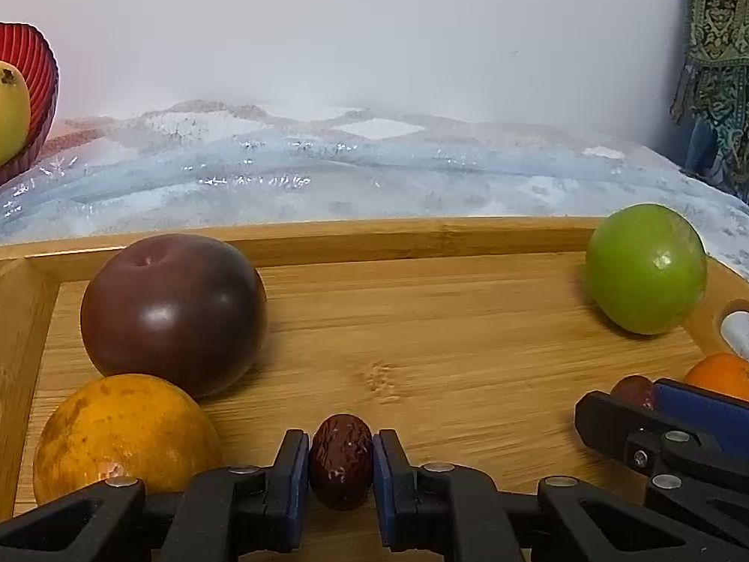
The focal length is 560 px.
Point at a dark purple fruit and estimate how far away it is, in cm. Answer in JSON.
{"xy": [174, 314], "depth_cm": 16.8}
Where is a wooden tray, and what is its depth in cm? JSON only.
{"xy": [421, 353], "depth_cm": 22.0}
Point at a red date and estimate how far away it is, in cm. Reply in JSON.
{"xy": [341, 461], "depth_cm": 13.7}
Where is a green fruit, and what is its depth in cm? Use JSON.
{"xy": [645, 268], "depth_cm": 21.1}
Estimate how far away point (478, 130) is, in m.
0.523
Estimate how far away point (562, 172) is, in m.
0.421
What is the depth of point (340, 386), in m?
0.202
